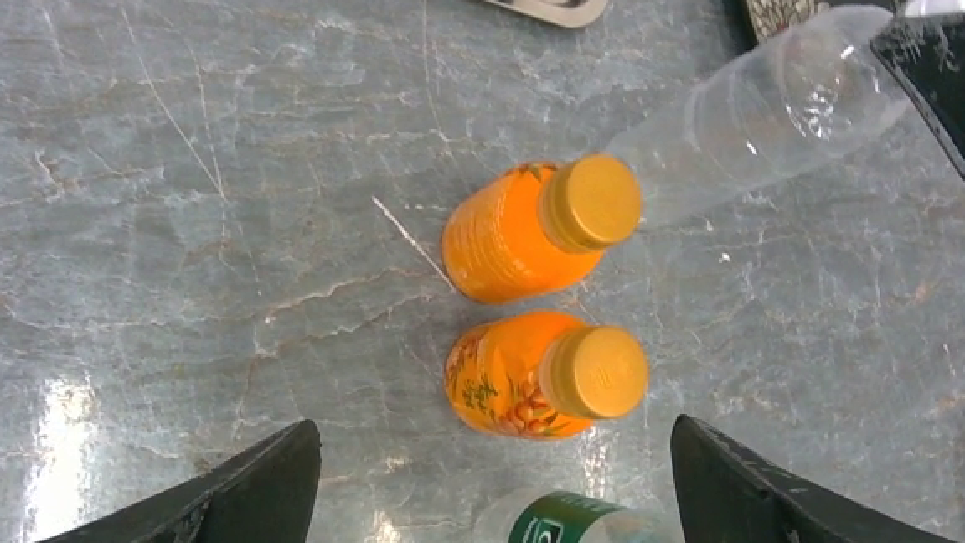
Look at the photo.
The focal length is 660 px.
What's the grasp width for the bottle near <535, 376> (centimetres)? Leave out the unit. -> 6.0
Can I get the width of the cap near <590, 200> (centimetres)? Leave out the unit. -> 4.4
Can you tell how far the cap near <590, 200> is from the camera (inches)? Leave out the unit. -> 10.8
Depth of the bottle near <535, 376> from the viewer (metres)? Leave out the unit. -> 0.292
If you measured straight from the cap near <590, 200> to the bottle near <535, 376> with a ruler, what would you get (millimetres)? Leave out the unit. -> 79
